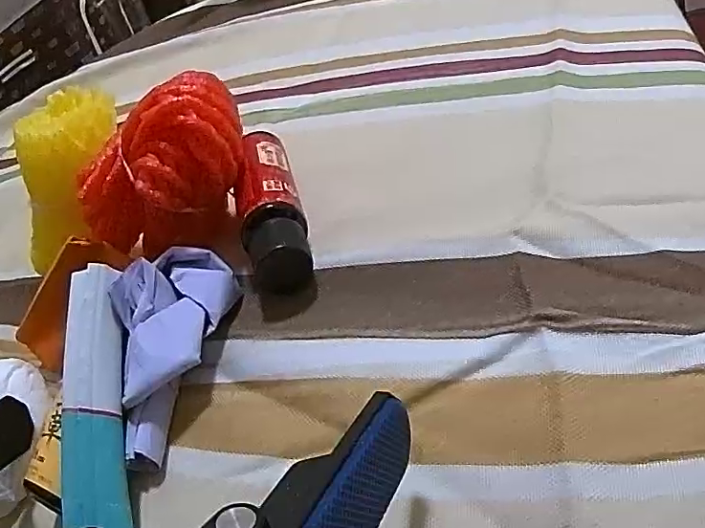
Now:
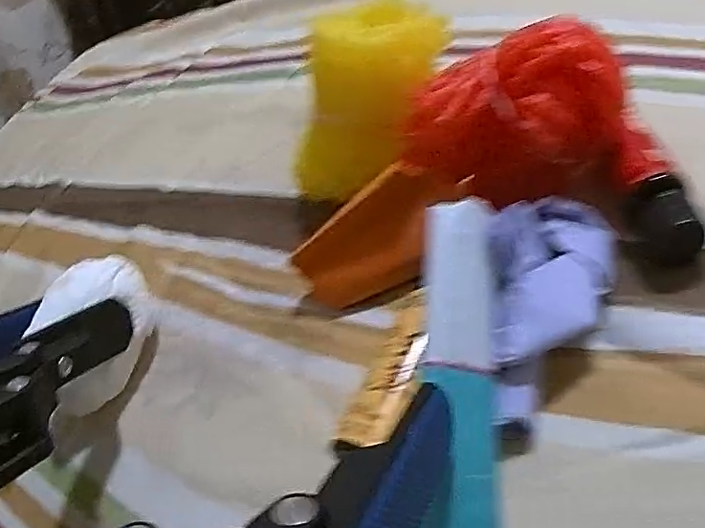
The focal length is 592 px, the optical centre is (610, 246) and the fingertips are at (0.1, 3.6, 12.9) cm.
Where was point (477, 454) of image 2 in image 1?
[112, 488]
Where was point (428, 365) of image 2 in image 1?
[65, 414]
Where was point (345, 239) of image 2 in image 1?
[48, 311]
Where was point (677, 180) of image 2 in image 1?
[280, 208]
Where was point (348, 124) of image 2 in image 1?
[52, 207]
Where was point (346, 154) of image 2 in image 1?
[56, 234]
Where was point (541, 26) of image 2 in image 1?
[156, 89]
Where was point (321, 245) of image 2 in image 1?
[33, 319]
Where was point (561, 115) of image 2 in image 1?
[162, 170]
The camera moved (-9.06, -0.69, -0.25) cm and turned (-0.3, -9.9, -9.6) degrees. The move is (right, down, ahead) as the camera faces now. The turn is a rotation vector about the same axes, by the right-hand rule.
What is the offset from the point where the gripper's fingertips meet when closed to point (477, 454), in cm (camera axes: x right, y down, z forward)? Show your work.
Same point in image 1: (112, 488)
Lens distortion: too large to triangulate
Depth by eye ≈ 12.6 cm
Right of the camera ≈ -3.0 cm
Down from the camera ≈ 4.7 cm
From the fingertips = (right, down, depth) − fingertips = (-3.0, 4.7, 12.6) − (0.1, 3.6, 12.9) = (-3.1, 1.1, -0.3) cm
Between the fingers? maybe
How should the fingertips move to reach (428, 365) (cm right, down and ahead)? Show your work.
Same point in image 1: (65, 414)
Lens distortion: too large to triangulate
Depth by eye ≈ 12.9 cm
Right of the camera ≈ -4.2 cm
Down from the camera ≈ 2.7 cm
From the fingertips = (right, down, depth) − fingertips = (-4.2, 2.7, 12.9) − (0.1, 3.6, 12.9) = (-4.3, -0.9, 0.0) cm
Between the fingers? maybe
